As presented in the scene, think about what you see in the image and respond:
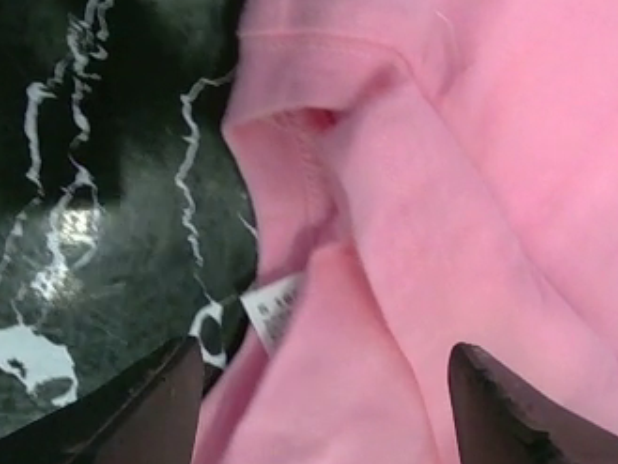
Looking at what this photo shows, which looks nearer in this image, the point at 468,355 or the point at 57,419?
the point at 57,419

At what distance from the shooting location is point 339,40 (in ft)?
0.527

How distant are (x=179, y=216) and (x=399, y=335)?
6.9 cm

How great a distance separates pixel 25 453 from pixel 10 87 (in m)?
0.095

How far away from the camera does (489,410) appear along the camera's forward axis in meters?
0.111

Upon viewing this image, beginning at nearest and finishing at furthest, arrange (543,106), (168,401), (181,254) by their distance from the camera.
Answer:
(168,401), (181,254), (543,106)

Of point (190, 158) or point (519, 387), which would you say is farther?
point (190, 158)

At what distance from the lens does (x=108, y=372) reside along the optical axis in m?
0.197

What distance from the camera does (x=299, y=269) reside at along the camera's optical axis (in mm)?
201

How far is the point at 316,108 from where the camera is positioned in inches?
6.84

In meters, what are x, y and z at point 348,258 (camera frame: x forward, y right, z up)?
(0.198, 0.011, -0.007)

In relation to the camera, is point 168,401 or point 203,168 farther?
point 203,168

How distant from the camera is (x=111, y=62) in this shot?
0.162 meters

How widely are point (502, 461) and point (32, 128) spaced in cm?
11.9

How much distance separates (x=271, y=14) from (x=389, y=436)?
5.82 inches

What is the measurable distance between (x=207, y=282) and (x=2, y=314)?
0.167ft

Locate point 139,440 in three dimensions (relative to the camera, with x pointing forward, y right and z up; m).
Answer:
(0.104, -0.024, -0.030)

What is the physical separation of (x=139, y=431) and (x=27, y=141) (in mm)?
84

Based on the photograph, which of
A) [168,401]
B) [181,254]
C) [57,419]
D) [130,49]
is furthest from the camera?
[181,254]

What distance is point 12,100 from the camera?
0.157 meters

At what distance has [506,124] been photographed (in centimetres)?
21.1

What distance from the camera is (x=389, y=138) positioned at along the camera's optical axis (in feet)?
0.554

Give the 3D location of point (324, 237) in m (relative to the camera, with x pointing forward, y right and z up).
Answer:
(0.196, 0.004, -0.002)
